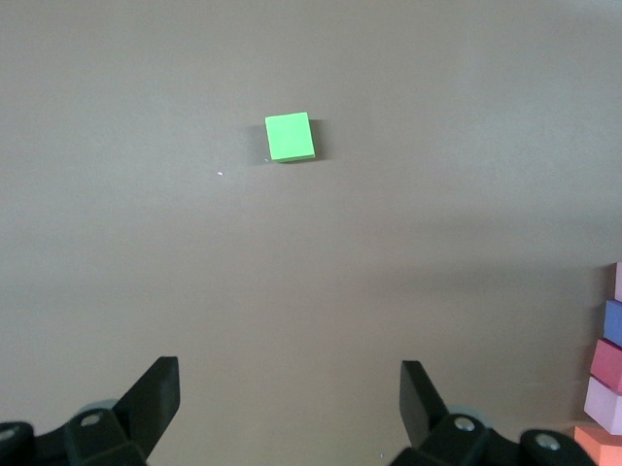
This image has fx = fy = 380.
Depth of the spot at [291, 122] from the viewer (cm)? About 51.9 centimetres from the camera.
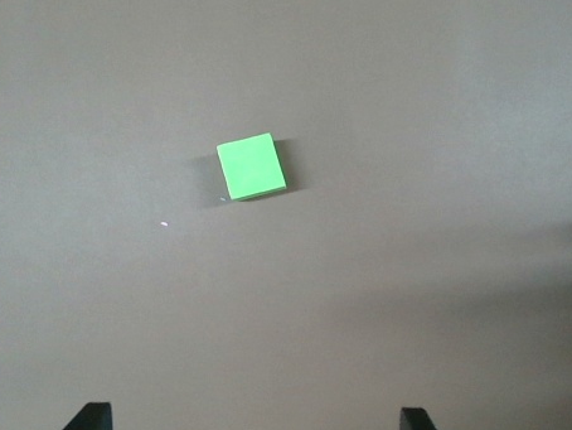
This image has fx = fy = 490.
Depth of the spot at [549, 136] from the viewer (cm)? About 57.9 centimetres from the camera.
